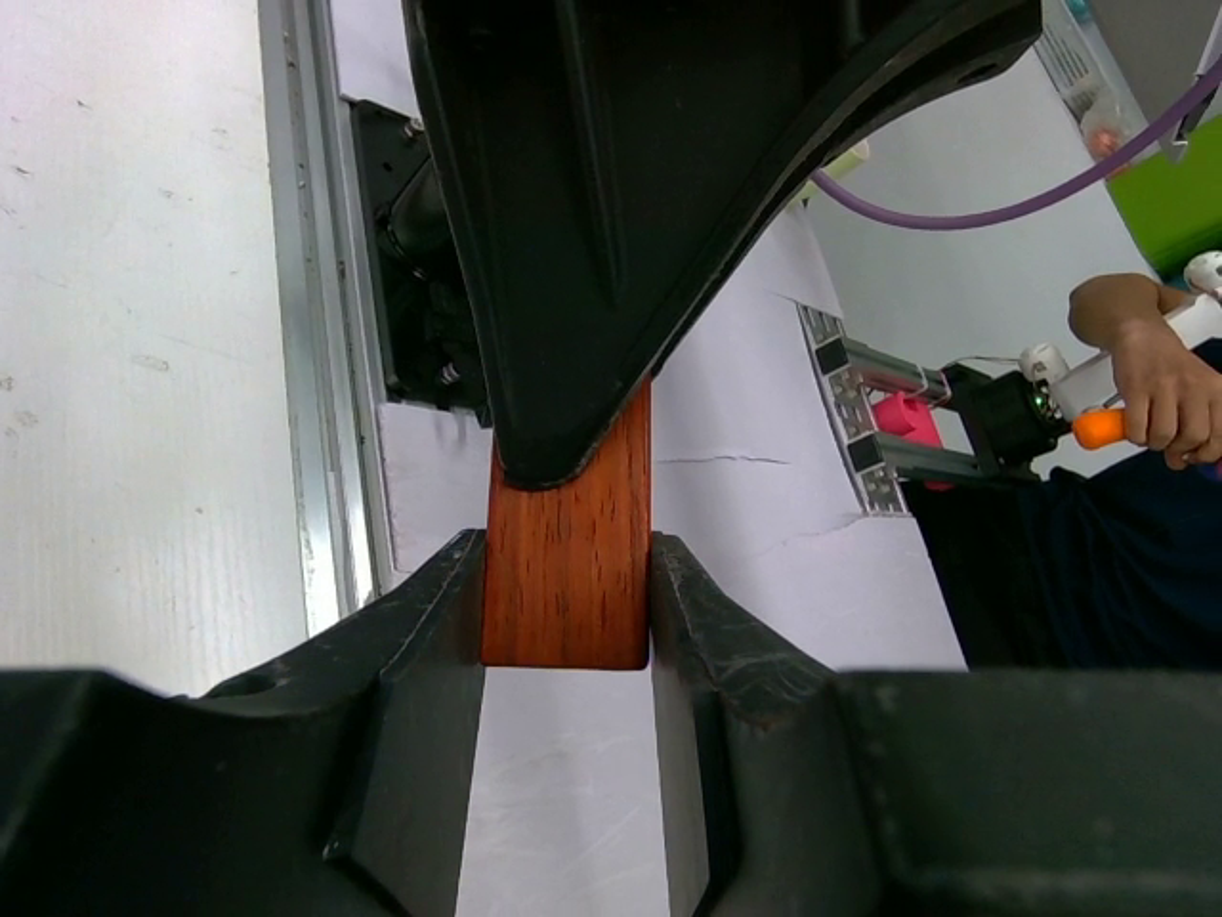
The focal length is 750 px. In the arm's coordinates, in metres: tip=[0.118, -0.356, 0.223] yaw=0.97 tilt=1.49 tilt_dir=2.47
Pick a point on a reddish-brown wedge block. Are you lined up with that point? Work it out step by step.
Reddish-brown wedge block: at (566, 574)
Where the gripper would land if it went straight down: (569, 550)
Gap right in the picture ≈ -0.008 m
Gap up in the picture ≈ -0.011 m
Picture right, in the arm's axes = (cos(yaw), sin(yaw)) = (cos(0.97), sin(0.97)) = (0.565, 0.825)
Picture up, in the arm's axes = (-sin(yaw), cos(yaw)) = (-0.825, 0.565)
Move = gap right · picture right + gap up · picture up = -0.008 · (0.565, 0.825) + (-0.011) · (-0.825, 0.565) = (0.005, -0.013) m
Target = tip + move = (0.118, -0.356) + (0.005, -0.013) = (0.123, -0.369) m
Distance to move = √(0.005² + (-0.013)²) = 0.014 m
Lined up (within 0.02 m)? 0.014 < 0.02, so yes
